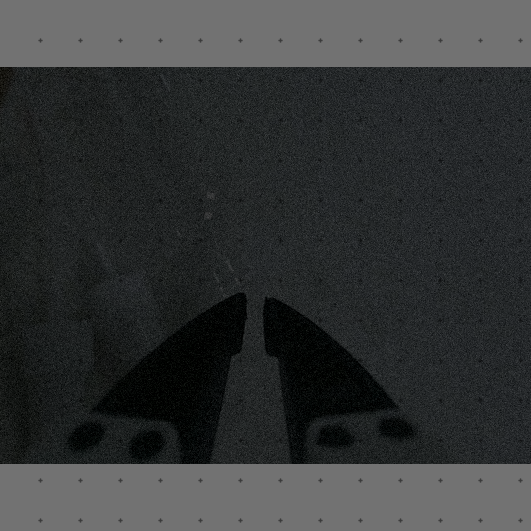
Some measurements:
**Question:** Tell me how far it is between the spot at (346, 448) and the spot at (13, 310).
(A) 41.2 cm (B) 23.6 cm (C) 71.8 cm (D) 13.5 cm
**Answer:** (D) 13.5 cm

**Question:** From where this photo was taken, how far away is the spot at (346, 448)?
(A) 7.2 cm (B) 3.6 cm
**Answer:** (A) 7.2 cm

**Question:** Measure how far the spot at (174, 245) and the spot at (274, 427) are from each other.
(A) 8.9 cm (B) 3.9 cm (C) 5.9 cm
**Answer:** (A) 8.9 cm

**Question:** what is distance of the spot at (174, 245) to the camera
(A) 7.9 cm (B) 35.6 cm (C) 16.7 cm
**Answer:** (C) 16.7 cm

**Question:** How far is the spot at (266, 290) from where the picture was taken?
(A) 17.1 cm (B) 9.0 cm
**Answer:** (A) 17.1 cm

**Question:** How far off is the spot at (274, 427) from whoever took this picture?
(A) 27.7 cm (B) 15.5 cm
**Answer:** (B) 15.5 cm

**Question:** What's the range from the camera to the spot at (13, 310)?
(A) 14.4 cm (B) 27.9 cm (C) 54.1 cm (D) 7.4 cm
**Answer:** (A) 14.4 cm

